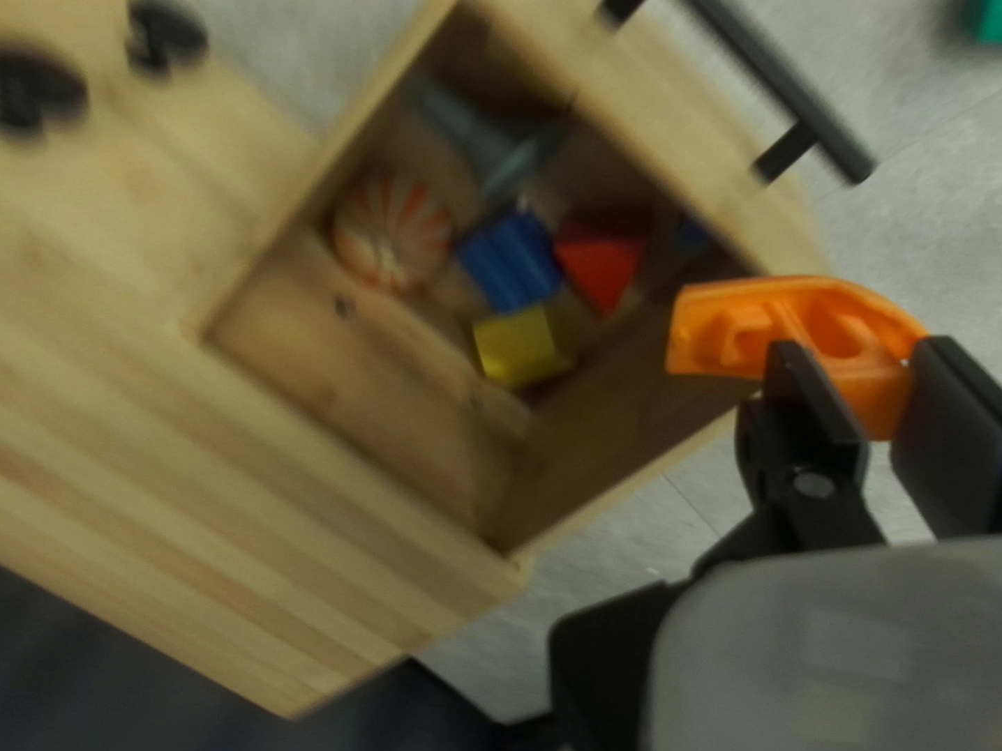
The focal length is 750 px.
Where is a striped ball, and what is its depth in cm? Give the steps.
Location: (391, 233)
Edge pixels: (354, 276), (429, 185)
Size in the image = √((429 − 354)² + (276 − 185)²) = 118 px
Physical size ≈ 5.6 cm
Depth = focal length × physical size ÷ size in the image = 750 × 5.6 ÷ 118 = 35.6 cm
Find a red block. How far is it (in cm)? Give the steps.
Location: (602, 256)
Edge pixels: (557, 235), (635, 274)
Size in the image = √((635 − 557)² + (274 − 235)²) = 87 px
Physical size ≈ 4.0 cm
Depth = focal length × physical size ÷ size in the image = 750 × 4.0 ÷ 87 = 34.5 cm
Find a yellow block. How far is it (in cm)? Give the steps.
Location: (520, 348)
Edge pixels: (481, 363), (555, 333)
Size in the image = √((555 − 481)² + (363 − 333)²) = 80 px
Physical size ≈ 4.0 cm
Depth = focal length × physical size ÷ size in the image = 750 × 4.0 ÷ 80 = 37.5 cm
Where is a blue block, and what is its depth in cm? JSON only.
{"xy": [510, 262], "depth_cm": 34.1}
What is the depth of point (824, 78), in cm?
32.1
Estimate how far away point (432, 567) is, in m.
0.30
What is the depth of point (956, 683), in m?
0.07
